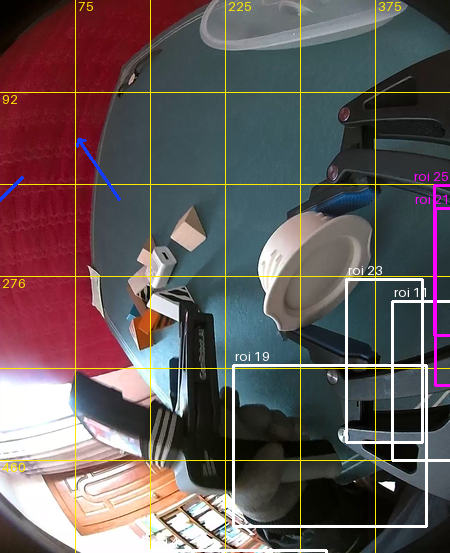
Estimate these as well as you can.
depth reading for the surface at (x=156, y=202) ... 251 mm
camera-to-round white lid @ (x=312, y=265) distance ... 92 mm
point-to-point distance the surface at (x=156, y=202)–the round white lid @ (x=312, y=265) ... 227 mm
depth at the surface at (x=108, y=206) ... 381 mm
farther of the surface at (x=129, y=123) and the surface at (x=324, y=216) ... The surface at (x=129, y=123)
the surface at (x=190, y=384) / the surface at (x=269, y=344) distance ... 81 mm
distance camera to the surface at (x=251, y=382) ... 197 mm
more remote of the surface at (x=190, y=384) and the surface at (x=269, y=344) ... The surface at (x=269, y=344)
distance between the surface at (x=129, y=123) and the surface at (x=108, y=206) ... 181 mm
